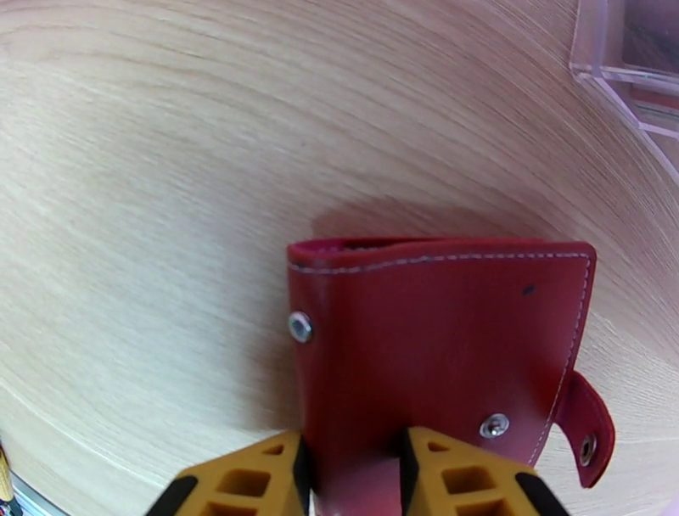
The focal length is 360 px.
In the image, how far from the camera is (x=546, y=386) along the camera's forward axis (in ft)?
0.294

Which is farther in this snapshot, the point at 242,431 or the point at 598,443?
the point at 242,431

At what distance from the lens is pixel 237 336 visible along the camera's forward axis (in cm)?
8.8

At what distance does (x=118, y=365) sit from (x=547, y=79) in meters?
0.149

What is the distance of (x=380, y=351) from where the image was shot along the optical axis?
3.00 inches

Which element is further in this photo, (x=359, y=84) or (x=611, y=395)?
(x=611, y=395)

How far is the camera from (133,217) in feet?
0.251

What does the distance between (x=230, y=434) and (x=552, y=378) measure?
0.326 ft

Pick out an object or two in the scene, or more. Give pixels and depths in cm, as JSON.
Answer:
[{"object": "card holder", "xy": [441, 331], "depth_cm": 7.9}]

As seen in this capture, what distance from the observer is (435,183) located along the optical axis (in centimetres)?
8.2

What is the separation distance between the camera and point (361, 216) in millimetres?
83

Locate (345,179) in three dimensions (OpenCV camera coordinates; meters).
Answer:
(-0.001, -0.020, 0.080)

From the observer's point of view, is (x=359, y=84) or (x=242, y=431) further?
(x=242, y=431)

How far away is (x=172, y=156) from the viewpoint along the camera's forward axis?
0.242 feet

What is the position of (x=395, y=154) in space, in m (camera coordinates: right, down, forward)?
(0.010, -0.026, 0.079)

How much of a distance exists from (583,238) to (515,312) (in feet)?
0.123

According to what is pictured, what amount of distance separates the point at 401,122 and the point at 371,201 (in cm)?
2.0

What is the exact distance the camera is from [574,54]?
0.241ft
